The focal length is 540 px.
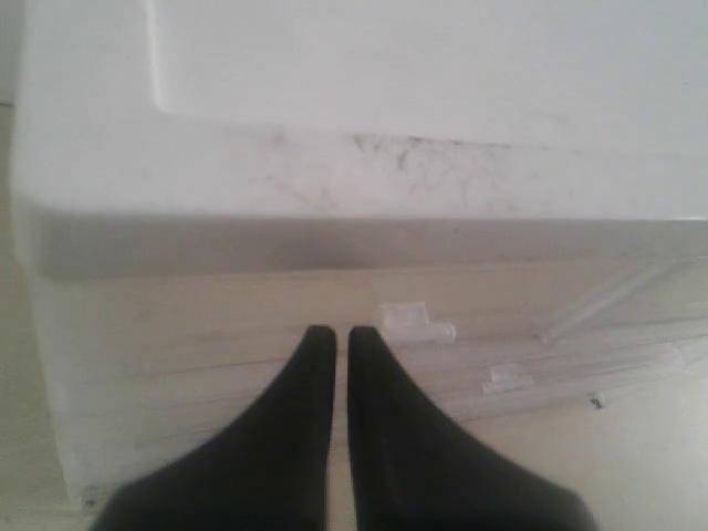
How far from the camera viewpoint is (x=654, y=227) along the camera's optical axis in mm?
118

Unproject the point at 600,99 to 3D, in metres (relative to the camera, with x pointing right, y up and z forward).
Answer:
(0.064, 0.037, 0.141)

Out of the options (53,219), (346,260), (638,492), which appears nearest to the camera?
(53,219)

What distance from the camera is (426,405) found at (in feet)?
0.273

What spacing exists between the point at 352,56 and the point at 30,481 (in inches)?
10.24

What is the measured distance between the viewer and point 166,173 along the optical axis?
0.078m

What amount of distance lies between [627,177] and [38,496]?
28.3 cm

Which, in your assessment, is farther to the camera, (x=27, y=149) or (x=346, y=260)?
(x=346, y=260)

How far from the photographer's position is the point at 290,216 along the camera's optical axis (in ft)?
0.272

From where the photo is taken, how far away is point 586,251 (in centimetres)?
12.0

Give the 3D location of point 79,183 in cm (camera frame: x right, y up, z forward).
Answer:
(-3.6, 0.8, 7.3)

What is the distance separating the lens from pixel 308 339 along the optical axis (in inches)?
4.30

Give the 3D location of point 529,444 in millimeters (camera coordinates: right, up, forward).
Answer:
(119, -137, 370)

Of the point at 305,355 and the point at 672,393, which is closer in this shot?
the point at 305,355

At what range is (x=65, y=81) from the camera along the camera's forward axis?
0.079 metres

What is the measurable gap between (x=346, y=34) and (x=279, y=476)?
90mm

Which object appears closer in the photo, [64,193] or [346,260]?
[64,193]

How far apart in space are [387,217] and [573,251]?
0.168 ft

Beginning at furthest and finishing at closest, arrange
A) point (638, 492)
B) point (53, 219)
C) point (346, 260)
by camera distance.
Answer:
1. point (638, 492)
2. point (346, 260)
3. point (53, 219)

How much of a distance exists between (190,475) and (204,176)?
0.133 ft

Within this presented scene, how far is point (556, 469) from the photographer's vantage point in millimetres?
367

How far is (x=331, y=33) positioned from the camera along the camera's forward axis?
115 mm

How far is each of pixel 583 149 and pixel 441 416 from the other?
0.077 m
